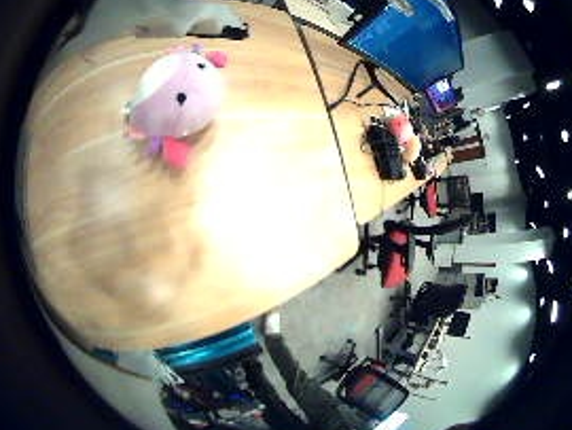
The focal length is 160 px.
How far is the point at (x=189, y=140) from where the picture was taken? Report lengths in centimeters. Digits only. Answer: 19.0
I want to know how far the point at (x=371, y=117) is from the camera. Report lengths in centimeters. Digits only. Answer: 39.3
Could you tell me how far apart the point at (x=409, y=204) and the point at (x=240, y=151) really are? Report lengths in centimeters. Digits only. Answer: 259.5
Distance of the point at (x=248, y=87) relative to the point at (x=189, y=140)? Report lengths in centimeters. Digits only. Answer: 14.3
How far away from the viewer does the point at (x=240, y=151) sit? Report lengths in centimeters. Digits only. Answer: 22.6
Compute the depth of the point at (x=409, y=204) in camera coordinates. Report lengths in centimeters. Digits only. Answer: 195.7
